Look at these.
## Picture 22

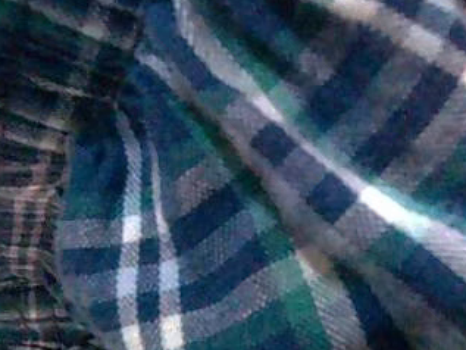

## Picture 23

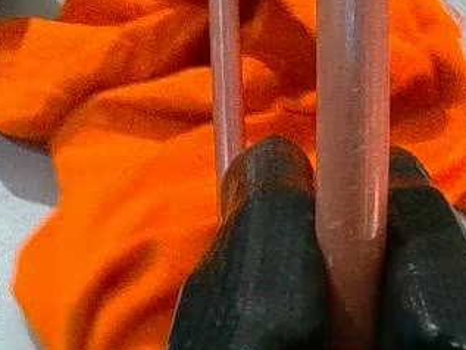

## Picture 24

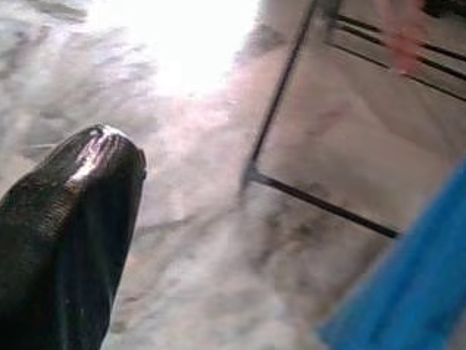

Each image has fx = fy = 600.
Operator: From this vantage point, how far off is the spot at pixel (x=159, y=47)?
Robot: 144.9 cm
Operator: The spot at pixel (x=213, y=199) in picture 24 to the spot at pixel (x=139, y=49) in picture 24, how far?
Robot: 48.8 cm
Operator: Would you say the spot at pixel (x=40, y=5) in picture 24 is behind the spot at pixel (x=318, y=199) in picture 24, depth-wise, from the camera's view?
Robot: yes
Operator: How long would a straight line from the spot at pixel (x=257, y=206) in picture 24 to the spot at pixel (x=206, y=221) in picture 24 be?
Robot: 11.1 cm
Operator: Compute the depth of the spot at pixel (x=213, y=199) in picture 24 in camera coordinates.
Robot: 114.1 cm
